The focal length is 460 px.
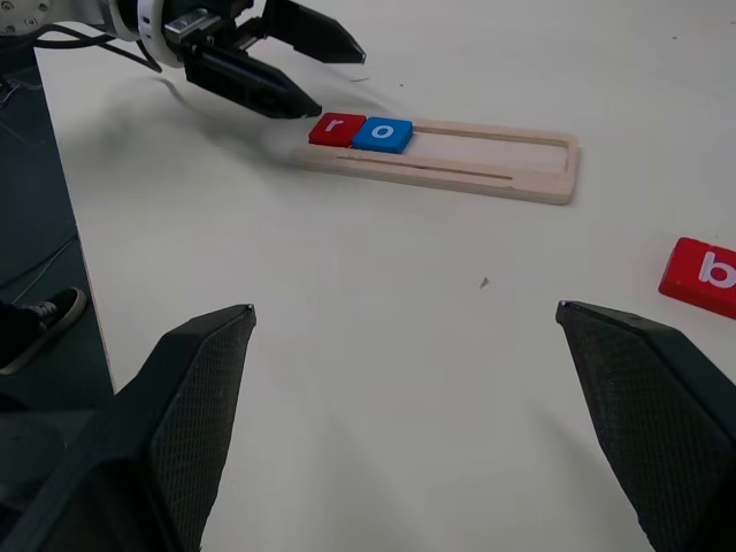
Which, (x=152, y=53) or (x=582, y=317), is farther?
(x=152, y=53)

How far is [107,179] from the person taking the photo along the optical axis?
308 millimetres

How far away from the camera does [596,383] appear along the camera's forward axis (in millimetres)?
88

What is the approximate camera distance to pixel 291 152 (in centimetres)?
28.9

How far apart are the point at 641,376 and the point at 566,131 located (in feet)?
0.77

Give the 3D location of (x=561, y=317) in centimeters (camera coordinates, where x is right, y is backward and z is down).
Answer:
(4.6, -10.3, 1.0)

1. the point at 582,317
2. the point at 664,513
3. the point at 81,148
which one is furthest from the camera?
the point at 81,148

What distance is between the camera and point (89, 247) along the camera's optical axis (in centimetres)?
26.0

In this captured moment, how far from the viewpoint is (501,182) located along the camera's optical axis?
24.0cm

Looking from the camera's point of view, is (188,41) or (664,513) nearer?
(664,513)

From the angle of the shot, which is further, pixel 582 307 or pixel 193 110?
pixel 193 110

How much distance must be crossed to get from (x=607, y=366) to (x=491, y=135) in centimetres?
21.2

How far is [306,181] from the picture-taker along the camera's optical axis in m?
0.27

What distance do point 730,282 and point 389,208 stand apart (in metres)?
0.15

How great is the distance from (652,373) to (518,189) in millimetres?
180

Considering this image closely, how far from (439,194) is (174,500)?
20.8cm

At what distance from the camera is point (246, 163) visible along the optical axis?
0.29 m

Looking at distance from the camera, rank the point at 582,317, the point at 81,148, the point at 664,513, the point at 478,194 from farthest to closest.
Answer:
the point at 81,148, the point at 478,194, the point at 582,317, the point at 664,513

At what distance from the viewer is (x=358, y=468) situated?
156 mm

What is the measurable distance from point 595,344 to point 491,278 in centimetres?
11.4

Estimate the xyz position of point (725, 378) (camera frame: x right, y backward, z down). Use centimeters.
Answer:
(5.3, -6.5, 1.5)

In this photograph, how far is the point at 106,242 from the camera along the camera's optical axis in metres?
0.26

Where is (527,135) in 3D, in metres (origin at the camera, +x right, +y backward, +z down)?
(0.096, -0.262, -0.082)
